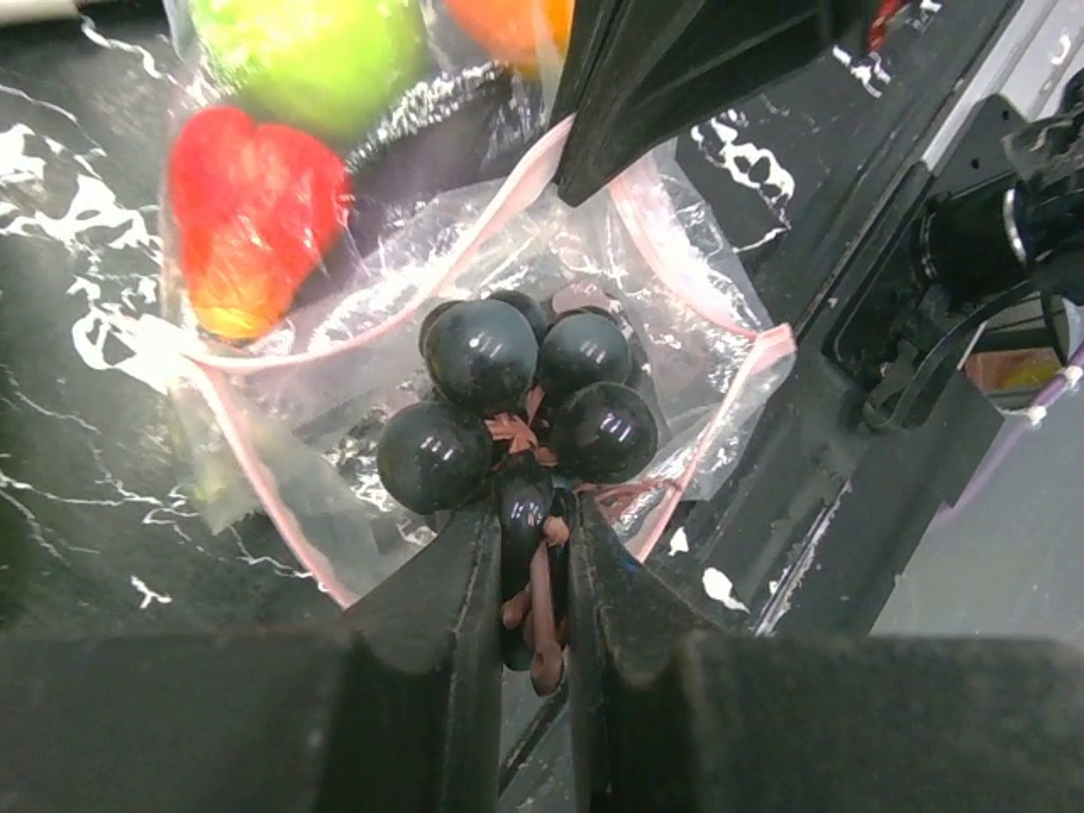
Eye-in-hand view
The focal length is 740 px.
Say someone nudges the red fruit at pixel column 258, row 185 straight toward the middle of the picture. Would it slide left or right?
right
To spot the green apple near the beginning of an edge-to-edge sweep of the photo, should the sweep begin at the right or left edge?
left
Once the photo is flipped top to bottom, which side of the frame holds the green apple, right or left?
left
